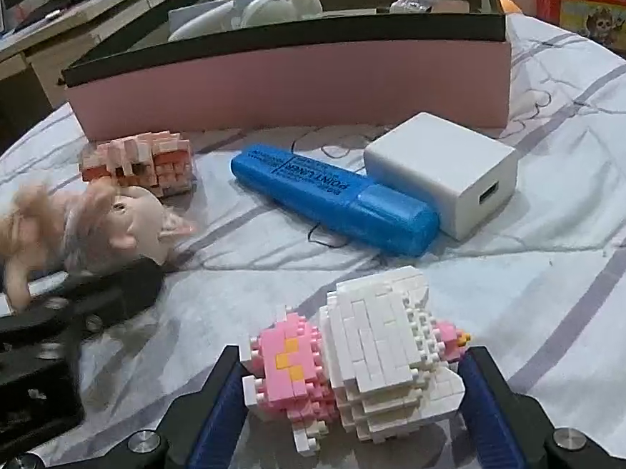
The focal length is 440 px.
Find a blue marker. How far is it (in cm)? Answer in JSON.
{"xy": [331, 196], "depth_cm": 16.3}
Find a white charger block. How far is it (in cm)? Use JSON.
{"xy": [459, 170], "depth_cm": 15.1}
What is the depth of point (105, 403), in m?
0.124
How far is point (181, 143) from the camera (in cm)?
17.8
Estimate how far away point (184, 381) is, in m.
0.128
